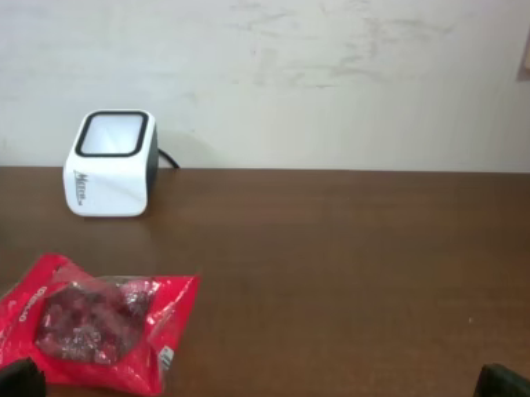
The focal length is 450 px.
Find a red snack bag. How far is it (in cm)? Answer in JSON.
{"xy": [97, 327], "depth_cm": 29.0}
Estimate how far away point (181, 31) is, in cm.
53.8
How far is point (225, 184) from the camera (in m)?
0.583
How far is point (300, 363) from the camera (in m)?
0.319
